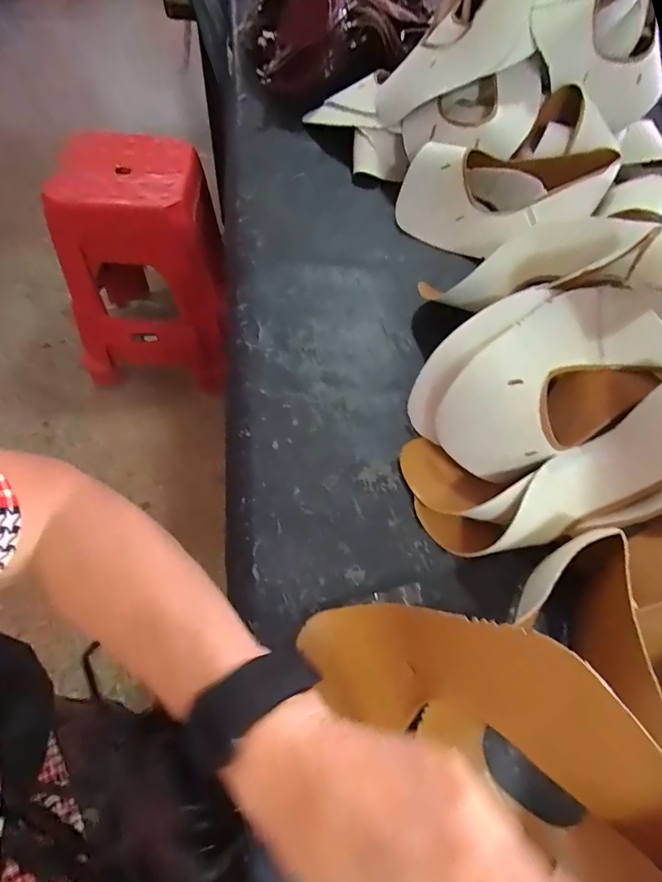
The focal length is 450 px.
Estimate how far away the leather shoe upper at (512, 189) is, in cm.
55.3
